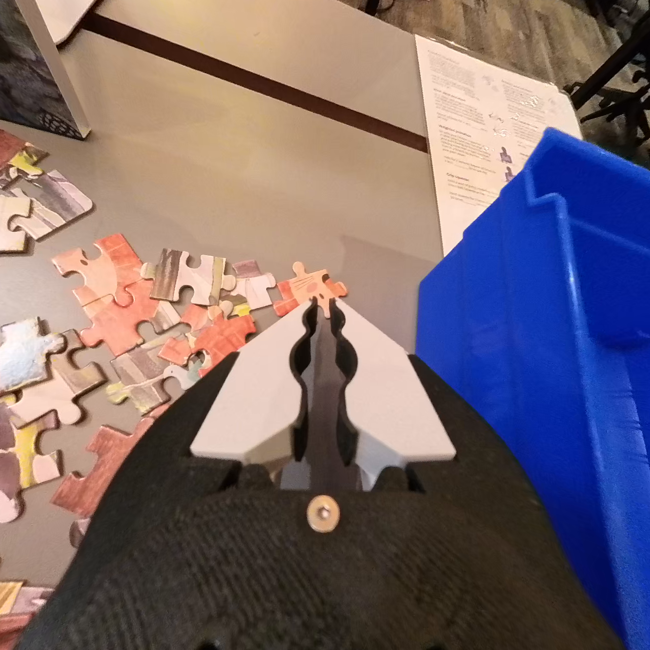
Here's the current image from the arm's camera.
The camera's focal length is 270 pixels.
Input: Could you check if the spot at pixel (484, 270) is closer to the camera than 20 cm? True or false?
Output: True.
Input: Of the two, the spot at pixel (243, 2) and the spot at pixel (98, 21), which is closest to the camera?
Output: The spot at pixel (98, 21).
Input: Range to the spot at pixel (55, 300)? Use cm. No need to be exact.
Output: About 13 cm.
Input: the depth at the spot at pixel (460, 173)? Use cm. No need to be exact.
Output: About 24 cm.
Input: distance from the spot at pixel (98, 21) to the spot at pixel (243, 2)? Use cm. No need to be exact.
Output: About 12 cm.
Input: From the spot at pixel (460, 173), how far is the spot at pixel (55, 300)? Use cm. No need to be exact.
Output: About 30 cm.
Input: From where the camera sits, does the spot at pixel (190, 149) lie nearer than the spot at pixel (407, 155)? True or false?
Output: True.
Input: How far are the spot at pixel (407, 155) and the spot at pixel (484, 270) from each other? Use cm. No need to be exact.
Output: About 17 cm.
